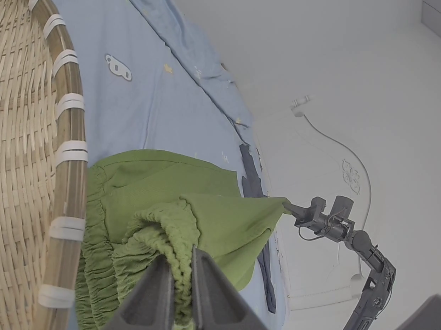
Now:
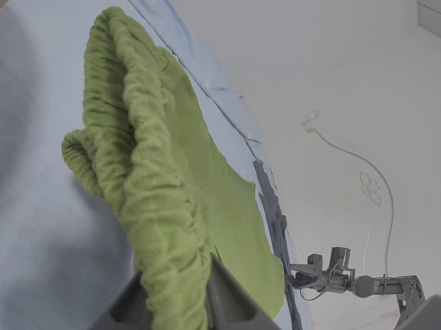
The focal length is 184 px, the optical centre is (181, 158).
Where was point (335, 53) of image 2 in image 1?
[331, 39]
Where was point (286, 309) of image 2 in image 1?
[259, 280]
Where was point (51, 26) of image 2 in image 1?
hidden
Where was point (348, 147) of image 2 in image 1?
[333, 134]
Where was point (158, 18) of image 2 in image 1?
[152, 9]
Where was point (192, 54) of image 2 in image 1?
[184, 44]
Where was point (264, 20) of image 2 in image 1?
[262, 1]
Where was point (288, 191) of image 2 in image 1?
[272, 172]
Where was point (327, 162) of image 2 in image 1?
[311, 147]
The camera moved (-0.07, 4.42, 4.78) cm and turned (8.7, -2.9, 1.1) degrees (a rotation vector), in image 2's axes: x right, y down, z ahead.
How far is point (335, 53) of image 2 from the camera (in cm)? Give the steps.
Same point in image 1: (331, 39)
Lens distortion: too large to triangulate
Depth ≈ 127.7 cm
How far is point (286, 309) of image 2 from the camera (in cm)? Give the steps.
Same point in image 1: (259, 280)
Lens distortion: too large to triangulate
Depth ≈ 37.3 cm
